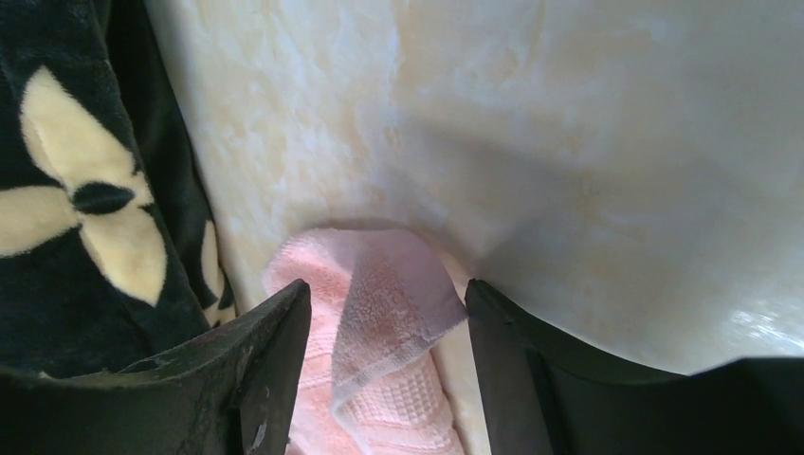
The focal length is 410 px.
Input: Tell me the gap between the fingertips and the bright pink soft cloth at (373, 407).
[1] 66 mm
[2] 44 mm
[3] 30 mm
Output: [1] 66 mm
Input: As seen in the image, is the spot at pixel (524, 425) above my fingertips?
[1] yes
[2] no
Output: [2] no
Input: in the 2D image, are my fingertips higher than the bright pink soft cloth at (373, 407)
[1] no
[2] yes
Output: [2] yes
